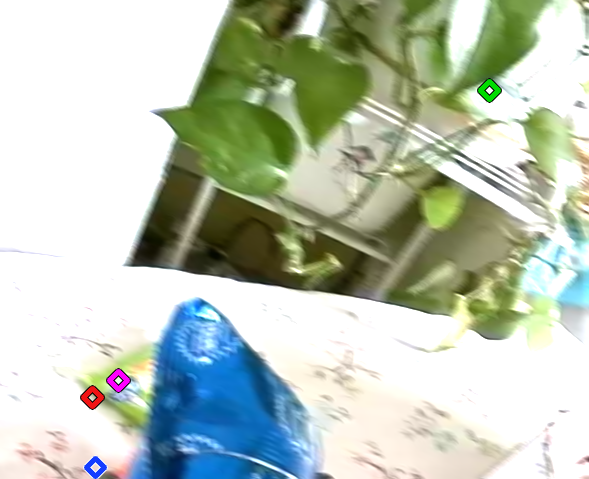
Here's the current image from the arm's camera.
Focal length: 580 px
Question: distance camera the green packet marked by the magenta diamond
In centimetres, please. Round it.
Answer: 30

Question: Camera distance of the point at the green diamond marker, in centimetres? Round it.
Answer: 29

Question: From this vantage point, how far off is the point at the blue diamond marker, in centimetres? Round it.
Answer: 25

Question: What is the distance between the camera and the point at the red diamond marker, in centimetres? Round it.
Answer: 28

